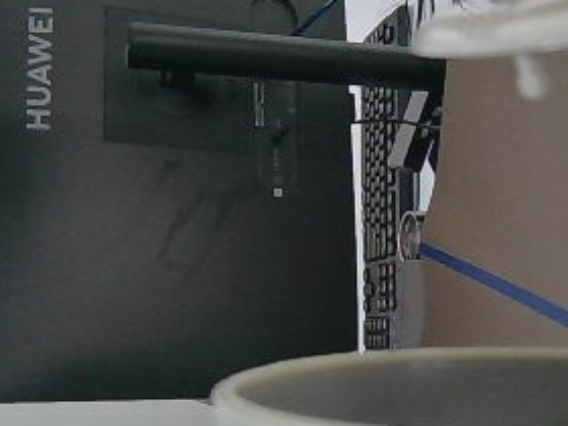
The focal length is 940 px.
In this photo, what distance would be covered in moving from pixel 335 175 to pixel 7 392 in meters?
0.327

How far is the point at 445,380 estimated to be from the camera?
18.2cm

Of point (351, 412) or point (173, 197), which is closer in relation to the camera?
point (351, 412)

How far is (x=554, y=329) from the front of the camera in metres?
0.551

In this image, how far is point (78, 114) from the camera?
808mm

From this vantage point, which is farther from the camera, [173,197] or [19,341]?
[173,197]

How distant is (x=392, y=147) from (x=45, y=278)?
363mm

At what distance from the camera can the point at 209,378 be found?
0.782 meters

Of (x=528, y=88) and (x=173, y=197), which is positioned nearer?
(x=528, y=88)

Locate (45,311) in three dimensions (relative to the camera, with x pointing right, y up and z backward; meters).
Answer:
(-0.183, -0.078, -0.761)

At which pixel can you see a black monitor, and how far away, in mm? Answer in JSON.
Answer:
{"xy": [155, 120], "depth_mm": 822}

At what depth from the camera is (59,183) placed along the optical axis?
789mm

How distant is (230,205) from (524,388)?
25.39 inches

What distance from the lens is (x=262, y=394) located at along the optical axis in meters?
0.166

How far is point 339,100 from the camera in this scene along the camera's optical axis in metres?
0.876

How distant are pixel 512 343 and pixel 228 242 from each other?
292 millimetres

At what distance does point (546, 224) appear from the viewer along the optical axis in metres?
0.564

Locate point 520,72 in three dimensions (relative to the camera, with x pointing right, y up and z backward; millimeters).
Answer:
(153, 92, -604)
